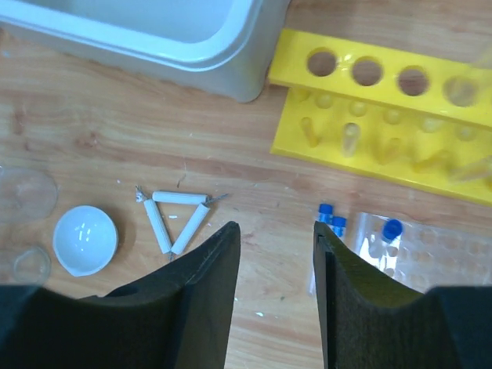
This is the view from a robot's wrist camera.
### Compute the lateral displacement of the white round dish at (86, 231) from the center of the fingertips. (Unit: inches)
7.5 inches to the left

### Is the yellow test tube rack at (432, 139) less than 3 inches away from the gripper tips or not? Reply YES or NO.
NO

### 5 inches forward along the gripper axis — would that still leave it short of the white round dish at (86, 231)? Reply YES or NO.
NO

